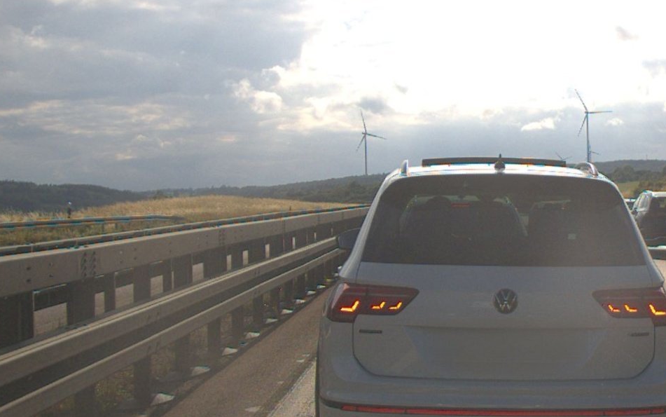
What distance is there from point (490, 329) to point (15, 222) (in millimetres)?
39740

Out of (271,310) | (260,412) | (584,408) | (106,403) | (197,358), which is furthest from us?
(271,310)

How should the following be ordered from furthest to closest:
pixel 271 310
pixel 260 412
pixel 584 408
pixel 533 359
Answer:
1. pixel 271 310
2. pixel 260 412
3. pixel 533 359
4. pixel 584 408

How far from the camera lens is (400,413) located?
5.02 metres

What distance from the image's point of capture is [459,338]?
503 centimetres

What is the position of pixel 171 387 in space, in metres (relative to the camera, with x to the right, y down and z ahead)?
(-1.38, 1.47, 10.05)

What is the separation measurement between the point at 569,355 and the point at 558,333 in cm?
30

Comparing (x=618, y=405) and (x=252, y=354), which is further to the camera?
(x=252, y=354)

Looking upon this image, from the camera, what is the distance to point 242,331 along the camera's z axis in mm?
12971

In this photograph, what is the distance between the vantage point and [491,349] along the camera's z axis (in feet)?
16.7

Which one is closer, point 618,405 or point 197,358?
point 618,405

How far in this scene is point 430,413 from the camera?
497 centimetres

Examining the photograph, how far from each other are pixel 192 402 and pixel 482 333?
4.16m

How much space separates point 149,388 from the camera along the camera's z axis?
9133 millimetres

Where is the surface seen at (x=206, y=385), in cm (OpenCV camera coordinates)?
(-103, 139, 955)

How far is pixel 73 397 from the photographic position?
19.9 feet

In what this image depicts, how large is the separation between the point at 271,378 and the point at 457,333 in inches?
181

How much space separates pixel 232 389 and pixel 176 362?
6.95 feet

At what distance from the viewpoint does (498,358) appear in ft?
17.0

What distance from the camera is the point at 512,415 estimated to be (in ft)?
16.1

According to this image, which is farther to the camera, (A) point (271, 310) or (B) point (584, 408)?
(A) point (271, 310)

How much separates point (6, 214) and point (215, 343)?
35310 millimetres

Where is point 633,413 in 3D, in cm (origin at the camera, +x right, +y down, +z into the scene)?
(133, 87, 492)
